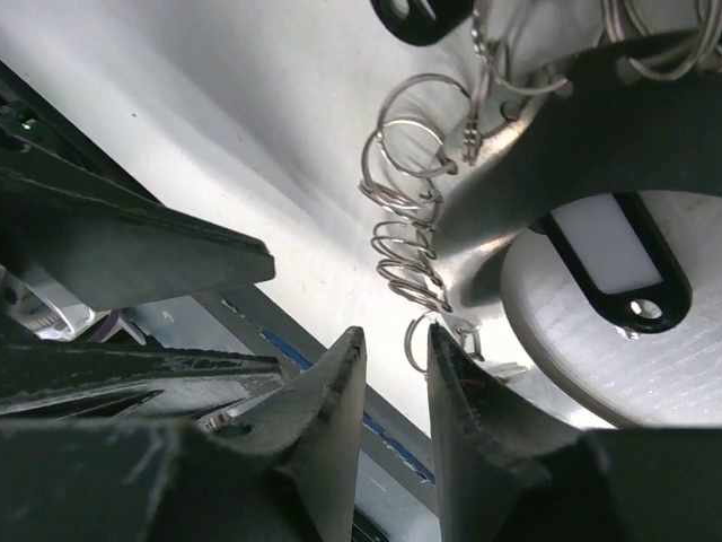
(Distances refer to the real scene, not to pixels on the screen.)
The distance from pixel (187, 233) to pixel (257, 148) is 4 centimeters.
The depth of pixel (40, 124) is 32 centimeters.
From the camera's viewpoint, the closer of pixel (368, 289) and pixel (486, 259) is pixel (486, 259).
Looking through the camera, pixel (257, 148) is about 17 centimeters away.
The Euclidean distance from pixel (40, 124) to pixel (486, 259) measures 32 centimeters.
The distance from the camera to pixel (570, 262) comes out to 10 centimeters.
Taking depth into account, pixel (570, 262) and pixel (566, 390) are 5 centimeters apart.
Seen from the camera, pixel (566, 390) lies at a depth of 14 centimeters.
